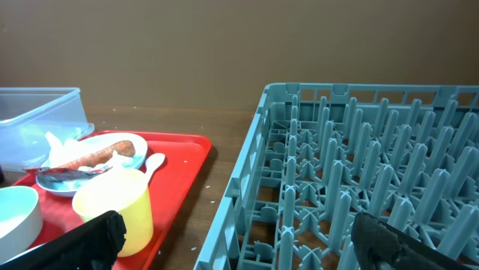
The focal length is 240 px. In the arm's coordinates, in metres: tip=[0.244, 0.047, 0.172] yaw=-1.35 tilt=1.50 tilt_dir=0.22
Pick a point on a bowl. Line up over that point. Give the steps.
Bowl: pixel (22, 196)
Where the gripper would land: below the image
Offset right in the image ~ -0.310 m
Offset up in the image ~ 0.186 m
Image right, in the arm's axes = (cos(yaw), sin(yaw)) = (cos(-1.35), sin(-1.35)) = (0.219, -0.976)
Image up, in the arm's axes = (-sin(yaw), cos(yaw)) = (0.976, 0.219)
Move = offset right * image right + offset up * image up = -0.310 * (0.219, -0.976) + 0.186 * (0.976, 0.219) = (0.114, 0.343) m
Target = tip + move = (0.244, 0.047) + (0.114, 0.343) = (0.358, 0.390) m
Distance to move = sqrt(0.114**2 + 0.343**2) = 0.361 m
Lined up to begin with (within 0.02 m)? 0.361 >= 0.02, so no
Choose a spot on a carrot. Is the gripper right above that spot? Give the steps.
Carrot: pixel (100, 157)
Where the gripper would land: below the image
Offset right in the image ~ -0.249 m
Offset up in the image ~ 0.284 m
Image right, in the arm's axes = (cos(yaw), sin(yaw)) = (cos(-1.35), sin(-1.35)) = (0.219, -0.976)
Image up, in the arm's axes = (-sin(yaw), cos(yaw)) = (0.976, 0.219)
Move = offset right * image right + offset up * image up = -0.249 * (0.219, -0.976) + 0.284 * (0.976, 0.219) = (0.223, 0.305) m
Target = tip + move = (0.244, 0.047) + (0.223, 0.305) = (0.467, 0.352) m
Distance to move = sqrt(0.223**2 + 0.305**2) = 0.378 m
Lined up (within 0.02 m)? 0.378 >= 0.02, so no
